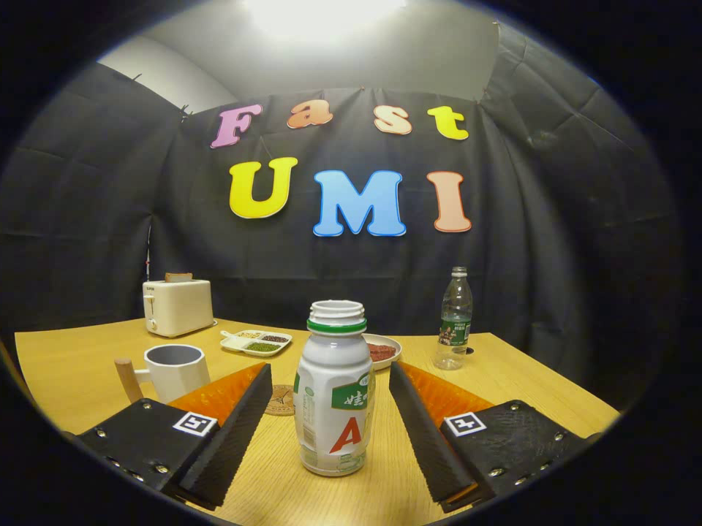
depth reading for the spot at pixel x=262, y=334:
0.584 metres
depth reading for the spot at pixel x=181, y=271:
1.011 metres
depth reading for the spot at pixel x=363, y=393:
0.134 metres
depth reading for the spot at pixel x=321, y=222:
0.920 metres
depth reading for the spot at pixel x=379, y=411:
0.274 metres
depth reading for the spot at pixel x=306, y=437:
0.134 metres
camera range to the spot at pixel x=378, y=426:
0.238 metres
